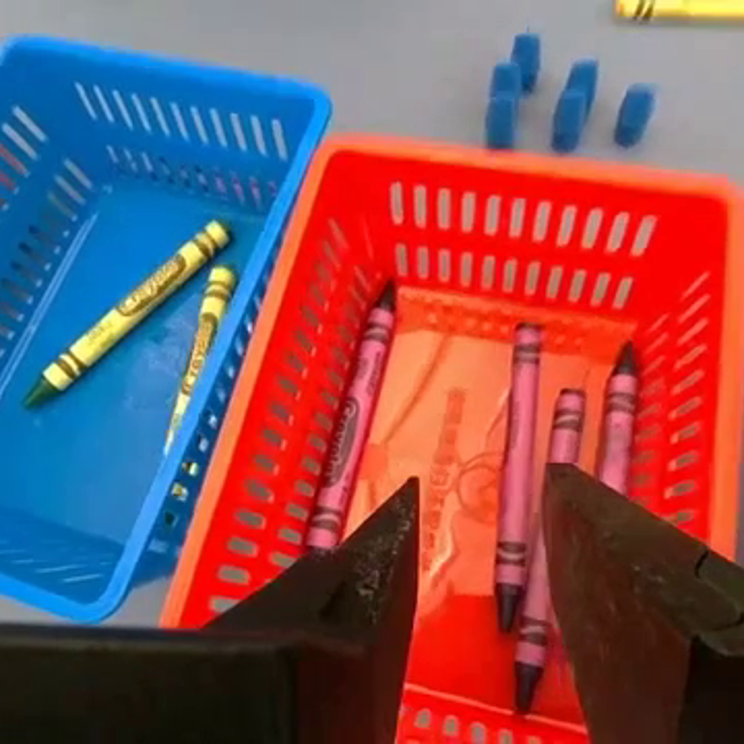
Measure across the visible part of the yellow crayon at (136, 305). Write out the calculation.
True span: about 8.9 cm
Endpoints: (25, 406), (227, 225)
Span in pixels = sqrt((227 - 25)^2 + (406 - 225)^2) = 271 px
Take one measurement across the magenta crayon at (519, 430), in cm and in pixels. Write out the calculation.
True span: about 9.1 cm
Endpoints: (506, 631), (527, 322)
Span in pixels = sqrt((527 - 506)^2 + (631 - 322)^2) = 310 px
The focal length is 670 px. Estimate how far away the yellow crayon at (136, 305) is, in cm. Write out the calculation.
Depth = focal length * true span / span in pixels = 670 * 8.9 / 271 = 22.0 cm
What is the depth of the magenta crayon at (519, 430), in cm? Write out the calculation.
Depth = focal length * true span / span in pixels = 670 * 9.1 / 310 = 19.7 cm
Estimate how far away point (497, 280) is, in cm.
21.2
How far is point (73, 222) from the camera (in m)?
0.243
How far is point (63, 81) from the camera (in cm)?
21.4
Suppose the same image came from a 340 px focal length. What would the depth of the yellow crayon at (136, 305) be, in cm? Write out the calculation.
Depth = focal length * true span / span in pixels = 340 * 8.9 / 271 = 11.2 cm
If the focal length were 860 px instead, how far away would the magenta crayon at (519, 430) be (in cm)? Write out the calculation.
Depth = focal length * true span / span in pixels = 860 * 9.1 / 310 = 25.2 cm
